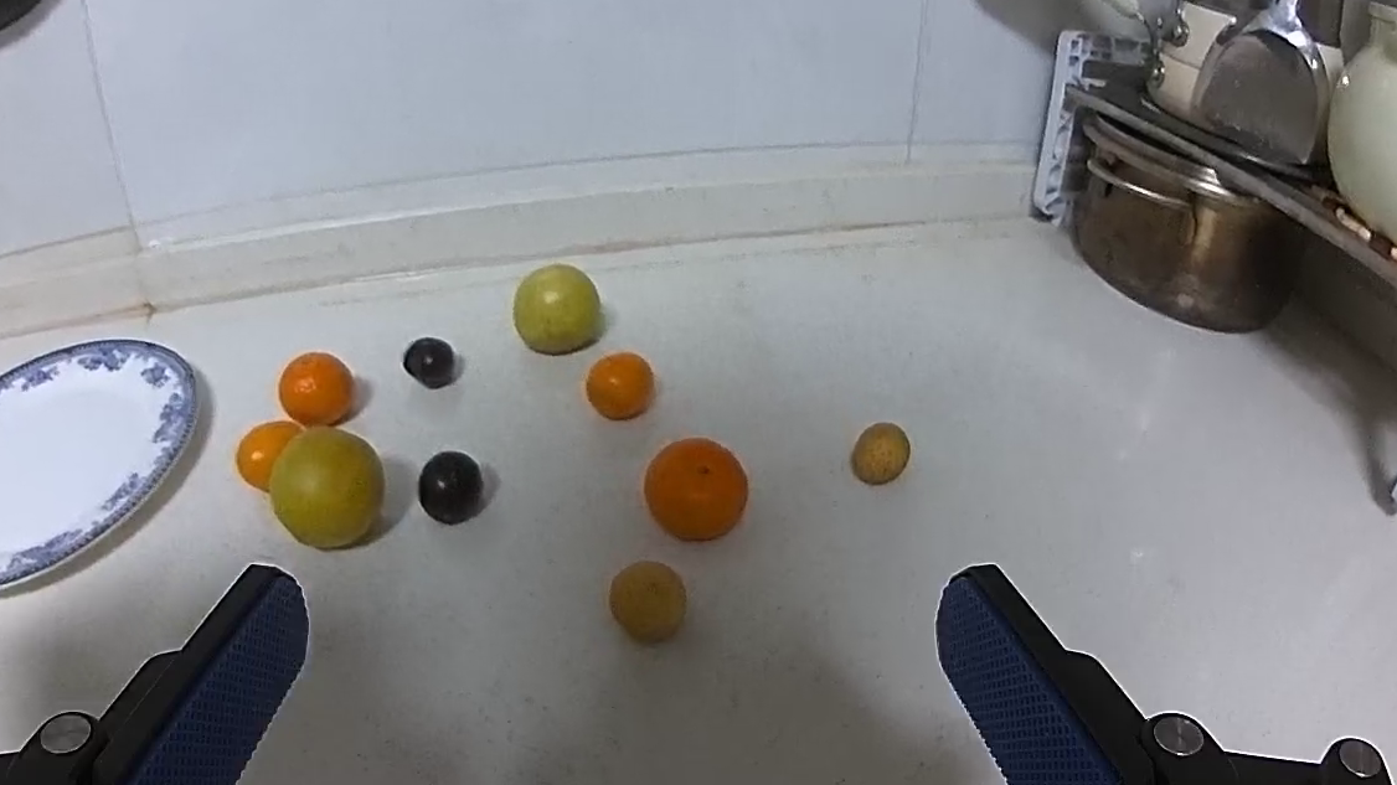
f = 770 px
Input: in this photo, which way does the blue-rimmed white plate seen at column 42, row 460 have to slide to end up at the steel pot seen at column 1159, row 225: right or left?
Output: right
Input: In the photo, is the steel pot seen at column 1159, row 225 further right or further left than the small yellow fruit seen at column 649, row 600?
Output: right
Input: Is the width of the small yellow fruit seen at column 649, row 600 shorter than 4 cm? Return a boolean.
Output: true
